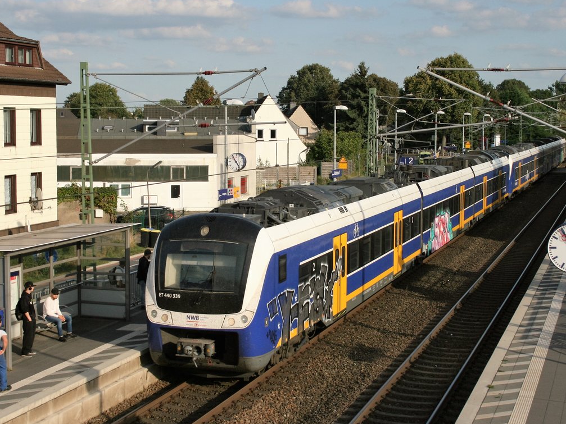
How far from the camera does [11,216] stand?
27.2 meters

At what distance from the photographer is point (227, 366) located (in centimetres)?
1124

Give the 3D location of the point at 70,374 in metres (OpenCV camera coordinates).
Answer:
(-3.35, 2.56, 11.18)

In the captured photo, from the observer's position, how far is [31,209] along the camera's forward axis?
2831 centimetres

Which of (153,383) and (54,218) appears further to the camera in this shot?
(54,218)

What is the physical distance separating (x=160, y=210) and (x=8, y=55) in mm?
11259

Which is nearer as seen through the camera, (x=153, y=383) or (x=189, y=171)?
(x=153, y=383)

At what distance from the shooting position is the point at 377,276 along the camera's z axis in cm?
1764

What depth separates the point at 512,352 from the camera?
13.6 metres

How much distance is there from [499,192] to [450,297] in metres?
20.8

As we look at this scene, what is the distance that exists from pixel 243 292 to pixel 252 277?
0.28 meters

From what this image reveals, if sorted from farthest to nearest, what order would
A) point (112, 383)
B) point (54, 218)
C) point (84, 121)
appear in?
point (54, 218) > point (84, 121) > point (112, 383)

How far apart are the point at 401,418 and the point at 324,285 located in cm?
358

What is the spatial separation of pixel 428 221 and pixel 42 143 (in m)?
16.0

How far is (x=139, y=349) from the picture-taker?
40.9 ft

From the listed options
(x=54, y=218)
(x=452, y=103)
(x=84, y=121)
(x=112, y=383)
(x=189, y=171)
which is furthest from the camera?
(x=452, y=103)

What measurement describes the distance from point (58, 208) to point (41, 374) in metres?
22.6

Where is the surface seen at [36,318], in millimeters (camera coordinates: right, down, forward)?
(-4897, 2114, 14090)

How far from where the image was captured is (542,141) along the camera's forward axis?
67.0 metres

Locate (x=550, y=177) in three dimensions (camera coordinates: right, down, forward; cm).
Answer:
(2332, -304, 6284)

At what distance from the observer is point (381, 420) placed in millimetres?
10741

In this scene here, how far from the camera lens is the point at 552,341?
46.8 ft

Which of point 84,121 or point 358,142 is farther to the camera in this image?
point 358,142
